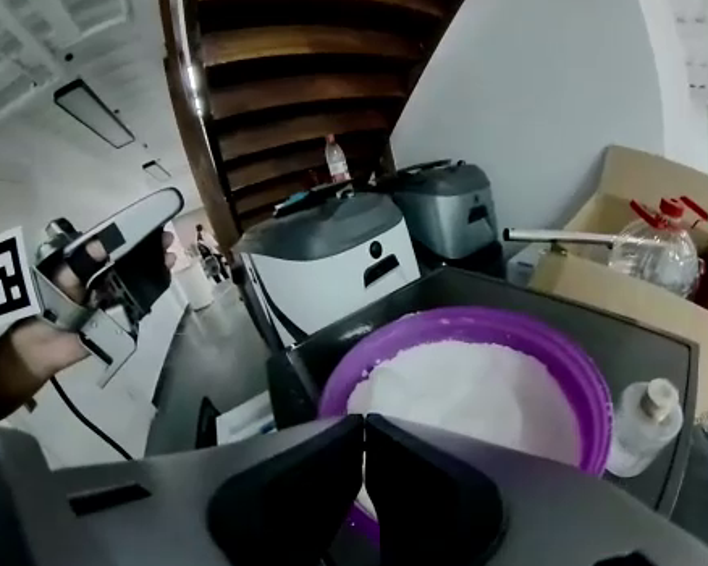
For this image, determine the depth of the surface at (269, 406). [inches]

17 in.

farther from camera: the surface at (343, 308) or the surface at (417, 118)?

The surface at (417, 118).

In three-dimensional space, how far apart are the surface at (417, 118) and the surface at (296, 274)? [inches]

57 in.

Given the surface at (458, 89) and the surface at (488, 324), return the one farther from the camera.

The surface at (458, 89).

How far does the surface at (573, 382) lie from the point of view of this shot? [inches]

4 in.

how far the surface at (488, 324) from the surface at (343, 308)
[inches]

21 in.

